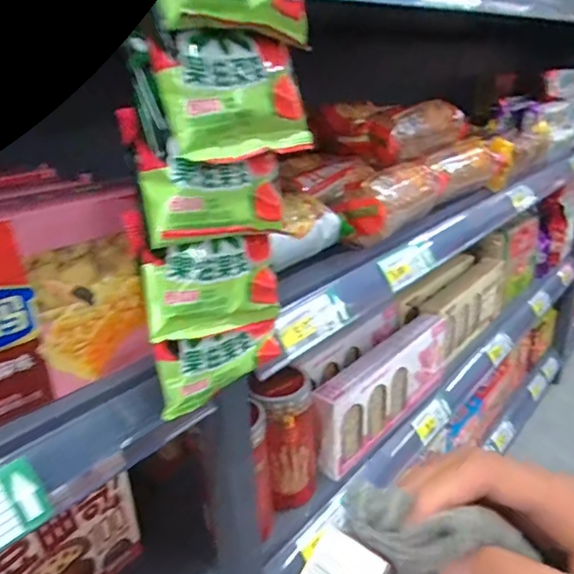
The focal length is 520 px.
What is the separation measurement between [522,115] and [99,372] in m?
0.977

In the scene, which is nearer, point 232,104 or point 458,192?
point 232,104

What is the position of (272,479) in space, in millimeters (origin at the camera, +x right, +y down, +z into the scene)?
(-15, 209, 565)

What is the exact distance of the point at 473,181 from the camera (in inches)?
29.99

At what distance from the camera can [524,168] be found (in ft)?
3.144

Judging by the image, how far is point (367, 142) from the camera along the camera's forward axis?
69.7 cm

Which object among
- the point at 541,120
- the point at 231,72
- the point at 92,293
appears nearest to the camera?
the point at 231,72

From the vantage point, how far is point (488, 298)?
95.3 cm

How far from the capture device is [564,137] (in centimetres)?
112.3

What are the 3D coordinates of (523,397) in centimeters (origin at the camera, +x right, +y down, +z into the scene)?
(57.2, 26.6, 125.4)

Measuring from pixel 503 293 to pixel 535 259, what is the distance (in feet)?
0.700

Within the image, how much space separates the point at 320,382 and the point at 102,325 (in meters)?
0.409

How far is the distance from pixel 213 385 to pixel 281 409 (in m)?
0.228

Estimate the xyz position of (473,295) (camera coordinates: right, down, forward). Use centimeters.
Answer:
(32.4, 1.5, 90.1)

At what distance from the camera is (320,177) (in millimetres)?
627

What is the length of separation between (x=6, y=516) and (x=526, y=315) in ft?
3.578

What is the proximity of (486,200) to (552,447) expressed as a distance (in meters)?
0.757

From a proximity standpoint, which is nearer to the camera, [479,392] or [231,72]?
[231,72]

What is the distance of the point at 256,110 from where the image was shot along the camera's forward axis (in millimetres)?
292

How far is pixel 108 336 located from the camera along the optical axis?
35.1 cm

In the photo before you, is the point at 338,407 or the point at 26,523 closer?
the point at 26,523

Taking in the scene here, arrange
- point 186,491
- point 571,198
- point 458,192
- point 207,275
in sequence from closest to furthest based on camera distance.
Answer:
point 207,275
point 186,491
point 458,192
point 571,198

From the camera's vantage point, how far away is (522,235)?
109.4cm
